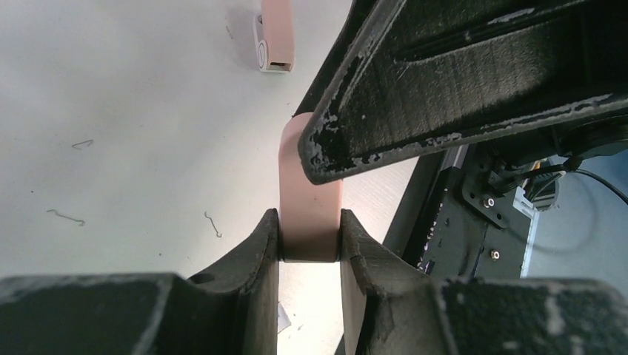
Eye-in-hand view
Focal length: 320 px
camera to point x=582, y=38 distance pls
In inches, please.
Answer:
Maybe 2.9 inches.
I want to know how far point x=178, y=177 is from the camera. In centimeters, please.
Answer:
Its depth is about 23.4 centimeters.
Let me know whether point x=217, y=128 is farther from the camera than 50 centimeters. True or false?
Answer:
False.
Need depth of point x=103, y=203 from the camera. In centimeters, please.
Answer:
21.2 centimeters.
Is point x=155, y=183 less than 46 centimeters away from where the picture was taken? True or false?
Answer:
True.
